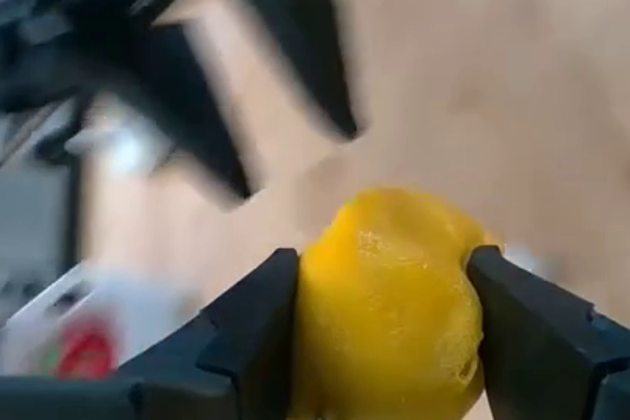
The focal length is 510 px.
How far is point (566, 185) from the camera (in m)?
0.233
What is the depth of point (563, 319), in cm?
7.2
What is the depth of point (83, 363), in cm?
35.7
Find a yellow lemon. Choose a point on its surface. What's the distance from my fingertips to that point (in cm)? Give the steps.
Where the fingertips would meet: at (382, 280), depth ≈ 11.0 cm
Yellow lemon: at (388, 320), depth ≈ 8.4 cm
Ahead = object depth - fingertip depth = 8.4 - 11.0 = -2.6 cm
Right of the fingertips ≈ -0.1 cm
Down from the fingertips ≈ 0.2 cm
Distance = √(ahead² + right² + down²) = √((-2.6)² + (-0.1)² + 0.2²) = 2.6 cm
